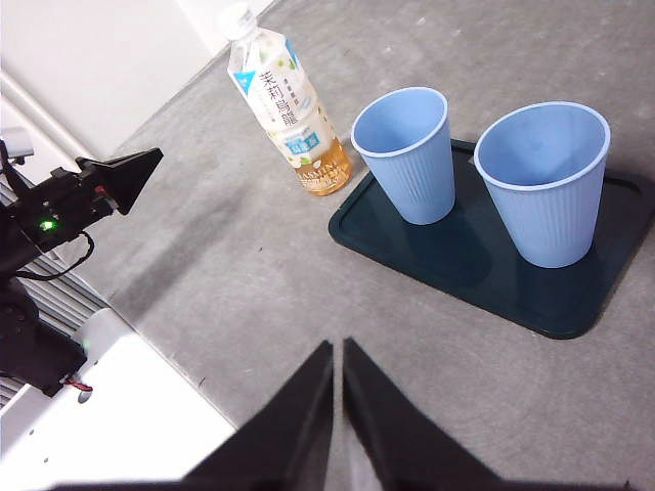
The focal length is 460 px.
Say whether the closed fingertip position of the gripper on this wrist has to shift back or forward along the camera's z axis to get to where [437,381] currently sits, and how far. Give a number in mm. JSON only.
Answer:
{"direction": "forward", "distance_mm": 227}

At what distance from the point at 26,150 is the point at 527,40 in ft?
1.776

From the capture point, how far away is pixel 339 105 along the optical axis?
2.049ft

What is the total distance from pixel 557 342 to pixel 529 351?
0.066ft

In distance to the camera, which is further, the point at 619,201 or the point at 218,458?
the point at 619,201

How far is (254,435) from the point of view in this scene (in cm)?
7.7

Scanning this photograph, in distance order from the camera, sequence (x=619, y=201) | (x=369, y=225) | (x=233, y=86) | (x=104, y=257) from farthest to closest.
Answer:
(x=233, y=86), (x=104, y=257), (x=369, y=225), (x=619, y=201)

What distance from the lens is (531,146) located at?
1.156 feet

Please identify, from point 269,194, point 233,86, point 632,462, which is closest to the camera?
point 632,462

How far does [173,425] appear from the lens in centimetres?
42.2

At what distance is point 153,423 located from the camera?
43.2cm

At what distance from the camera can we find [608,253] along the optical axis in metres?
0.352

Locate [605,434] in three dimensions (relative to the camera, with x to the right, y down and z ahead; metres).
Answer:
(0.168, 0.119, 0.289)

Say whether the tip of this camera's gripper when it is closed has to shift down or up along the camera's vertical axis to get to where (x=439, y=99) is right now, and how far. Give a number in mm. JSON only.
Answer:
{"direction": "up", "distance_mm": 148}

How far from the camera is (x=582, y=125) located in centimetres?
31.7

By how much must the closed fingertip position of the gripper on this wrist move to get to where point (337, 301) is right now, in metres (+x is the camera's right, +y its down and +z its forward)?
(0.000, 0.025, 0.309)

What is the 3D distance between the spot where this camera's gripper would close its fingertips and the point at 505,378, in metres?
0.250

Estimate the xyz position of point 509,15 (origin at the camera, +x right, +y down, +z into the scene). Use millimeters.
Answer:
(221, -290, 590)

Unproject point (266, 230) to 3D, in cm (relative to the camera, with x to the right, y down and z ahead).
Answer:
(-8.0, -1.5, 53.1)

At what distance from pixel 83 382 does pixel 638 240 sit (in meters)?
0.545

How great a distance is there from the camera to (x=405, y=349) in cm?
37.6

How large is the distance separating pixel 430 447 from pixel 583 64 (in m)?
0.529

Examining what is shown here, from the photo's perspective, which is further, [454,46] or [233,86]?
[233,86]

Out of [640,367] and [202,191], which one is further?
[202,191]

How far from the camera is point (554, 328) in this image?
0.334 m

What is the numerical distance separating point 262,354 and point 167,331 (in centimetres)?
13.2

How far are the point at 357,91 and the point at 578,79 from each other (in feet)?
0.881
